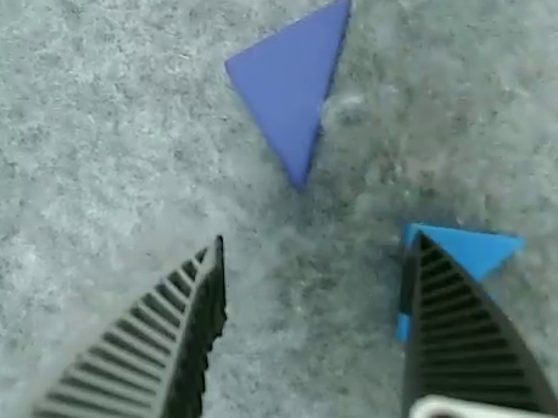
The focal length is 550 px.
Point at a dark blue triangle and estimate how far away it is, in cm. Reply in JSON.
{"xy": [280, 76], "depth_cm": 17.4}
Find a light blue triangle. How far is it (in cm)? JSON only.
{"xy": [479, 251], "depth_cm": 15.2}
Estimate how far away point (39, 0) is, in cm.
19.0
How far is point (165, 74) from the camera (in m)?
0.18
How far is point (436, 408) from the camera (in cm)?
7.7
